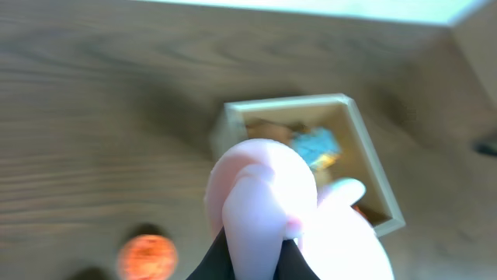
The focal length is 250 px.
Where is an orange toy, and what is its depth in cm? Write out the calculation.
Position in the image: (147, 260)
Opposite edges: (118, 257), (177, 257)
Apparent span = 177 - 118 = 59 px
Physical span ≈ 6.7 cm
Distance from the camera = focal length * physical span / apparent span = 250 * 6.7 / 59 = 28.4 cm
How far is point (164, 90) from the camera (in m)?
0.38
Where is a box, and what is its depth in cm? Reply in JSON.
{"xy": [328, 111], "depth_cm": 38.2}
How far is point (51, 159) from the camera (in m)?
0.30
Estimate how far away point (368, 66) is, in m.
0.59
